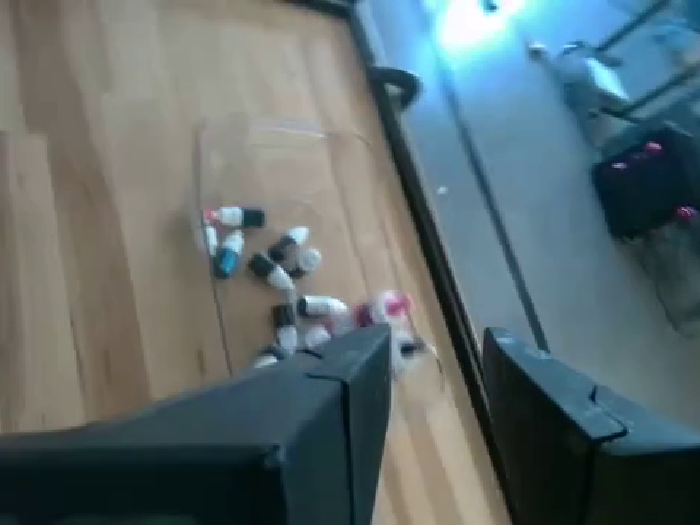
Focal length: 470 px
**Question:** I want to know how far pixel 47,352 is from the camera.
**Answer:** 0.35m.

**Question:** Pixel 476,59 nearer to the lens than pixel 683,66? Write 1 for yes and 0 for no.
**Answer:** 1

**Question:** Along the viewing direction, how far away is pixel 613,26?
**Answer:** 3.52m.

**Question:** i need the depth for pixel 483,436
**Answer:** 0.52m.

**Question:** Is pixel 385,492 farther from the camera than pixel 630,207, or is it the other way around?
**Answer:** Pixel 630,207.

